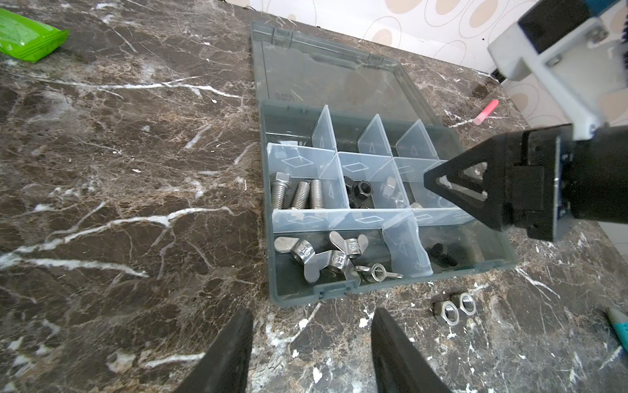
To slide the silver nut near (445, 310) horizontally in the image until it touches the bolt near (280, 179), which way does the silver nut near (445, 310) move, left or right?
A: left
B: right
A
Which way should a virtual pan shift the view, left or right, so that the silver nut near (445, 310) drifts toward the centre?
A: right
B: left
A
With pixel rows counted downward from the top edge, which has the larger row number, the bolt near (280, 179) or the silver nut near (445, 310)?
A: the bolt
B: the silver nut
B
